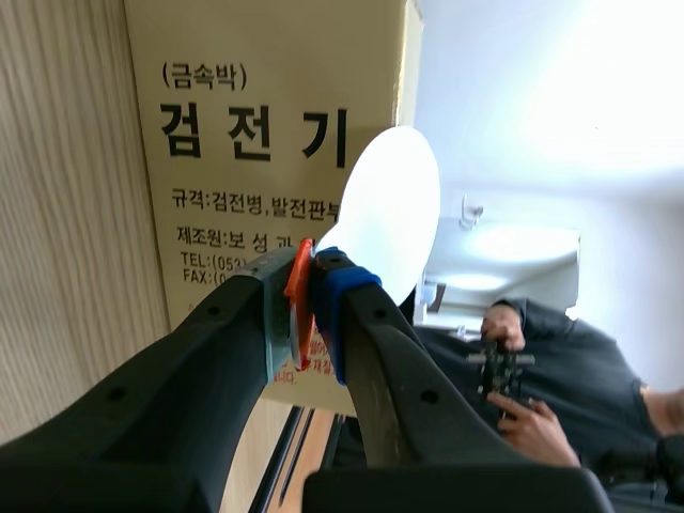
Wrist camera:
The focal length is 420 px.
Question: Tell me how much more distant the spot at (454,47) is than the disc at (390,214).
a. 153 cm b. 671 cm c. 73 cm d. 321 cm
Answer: a.

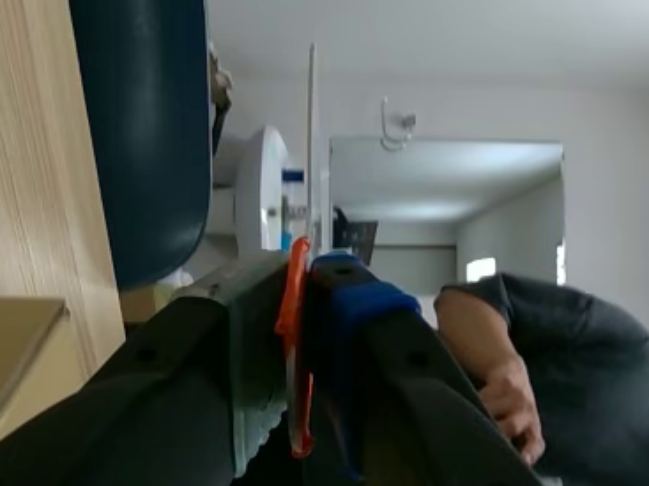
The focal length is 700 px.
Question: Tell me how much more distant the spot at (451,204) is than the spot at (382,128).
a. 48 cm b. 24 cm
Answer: a.

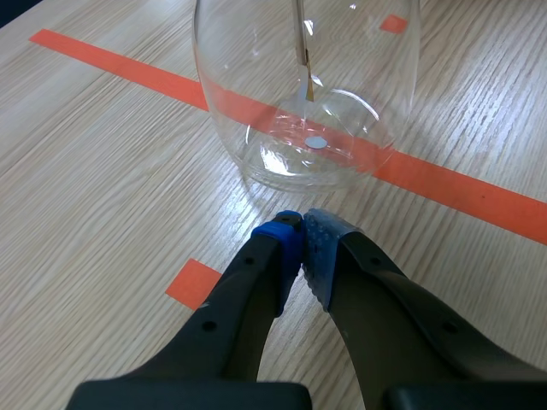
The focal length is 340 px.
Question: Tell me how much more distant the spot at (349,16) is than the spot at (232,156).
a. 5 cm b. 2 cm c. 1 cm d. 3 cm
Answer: a.

